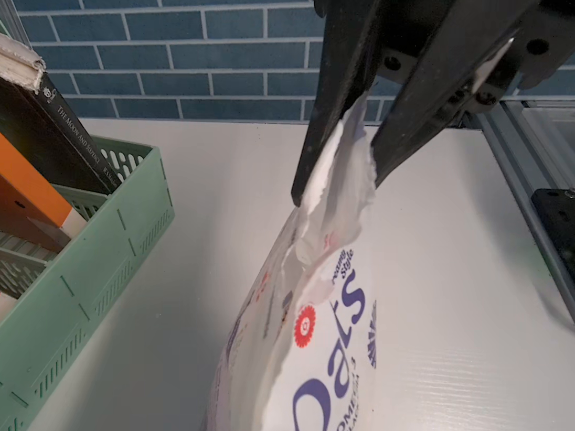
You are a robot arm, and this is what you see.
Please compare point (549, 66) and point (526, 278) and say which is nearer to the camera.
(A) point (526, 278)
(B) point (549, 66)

B

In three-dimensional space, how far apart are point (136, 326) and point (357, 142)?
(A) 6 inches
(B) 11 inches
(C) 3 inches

B

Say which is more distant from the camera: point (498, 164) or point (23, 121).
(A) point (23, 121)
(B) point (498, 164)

B

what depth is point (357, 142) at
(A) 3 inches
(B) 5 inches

B

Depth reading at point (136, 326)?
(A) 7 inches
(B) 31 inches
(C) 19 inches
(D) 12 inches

D

